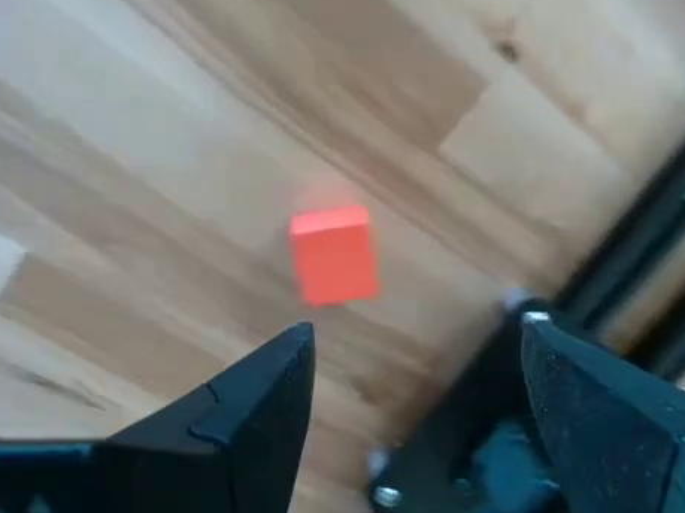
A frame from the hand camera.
**Between point [290, 339] and the red block @ [336, 257], what's the distance in mm?**
around 87 millimetres

**Quick check: how far is point [341, 76] from point [639, 437] in mm?**
around 168 millimetres

**When you look at this picture and think about how far things are from the camera, which would you say is nearer, the red block @ [336, 257] or point [639, 437]?**
point [639, 437]

**What's the additional depth of point [281, 242] compared with point [290, 339] in mm?**
around 115 millimetres

**need distance point [467, 394] to point [464, 275]
Use mm.**
around 54 millimetres

